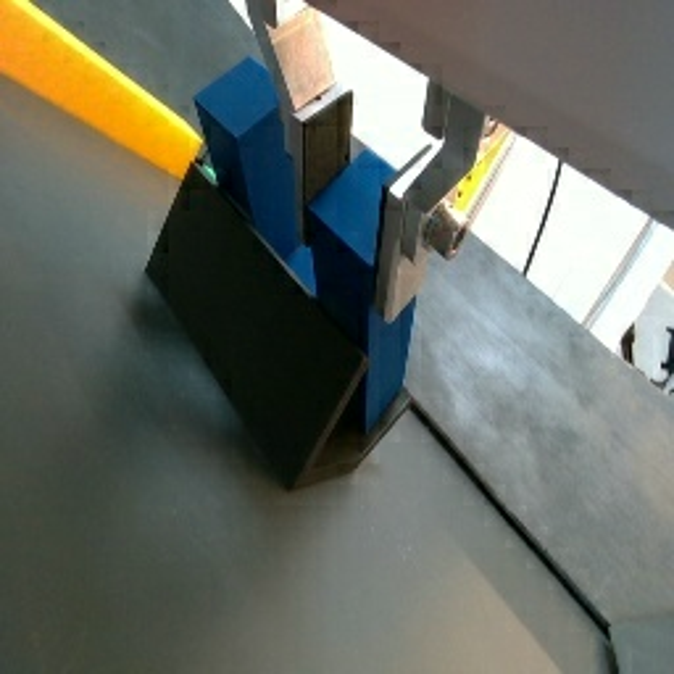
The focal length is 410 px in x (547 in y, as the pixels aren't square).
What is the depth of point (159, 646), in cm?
8.6
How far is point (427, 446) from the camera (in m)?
0.333
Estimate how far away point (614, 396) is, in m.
0.388
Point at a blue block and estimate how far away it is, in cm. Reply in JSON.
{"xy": [346, 217], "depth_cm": 13.7}
